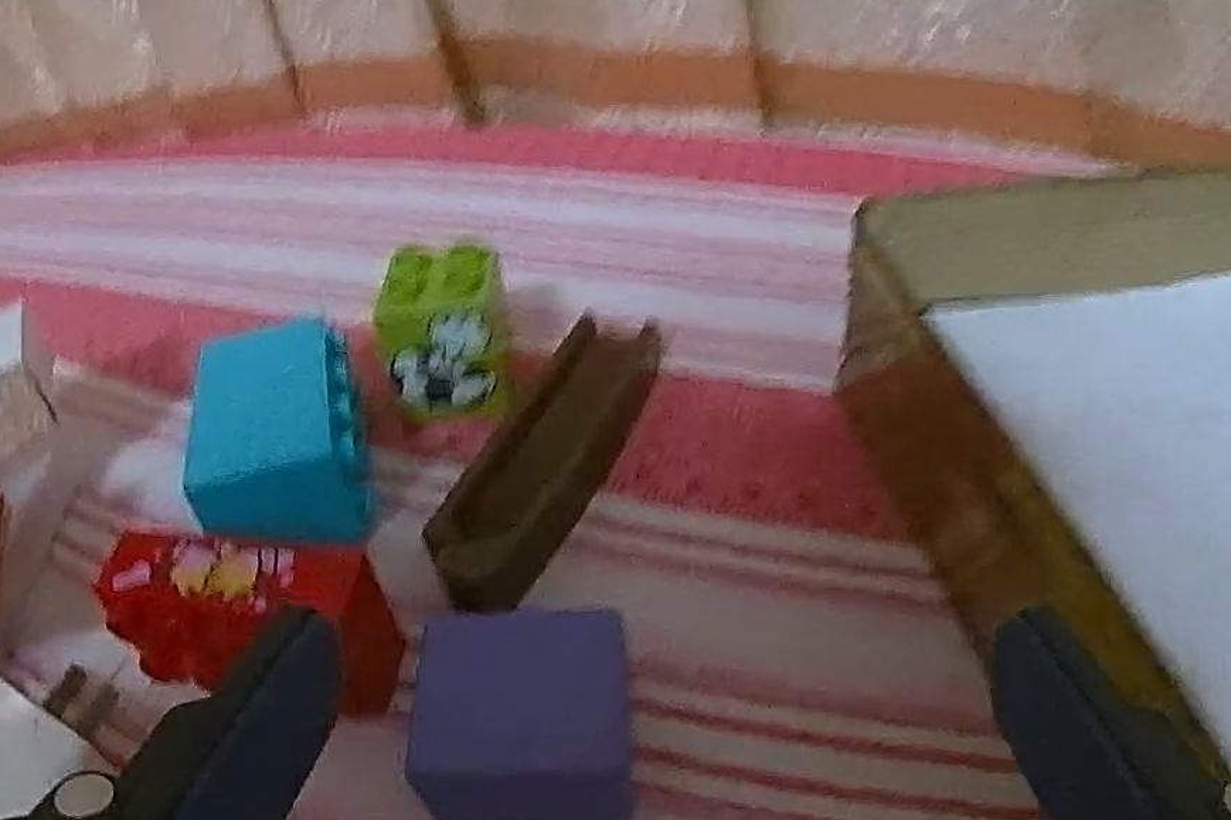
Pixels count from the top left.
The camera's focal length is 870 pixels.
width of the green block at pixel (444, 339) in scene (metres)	0.034
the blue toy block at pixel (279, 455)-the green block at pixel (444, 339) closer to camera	blue toy block
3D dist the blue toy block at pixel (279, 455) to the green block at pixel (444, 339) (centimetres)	5.6
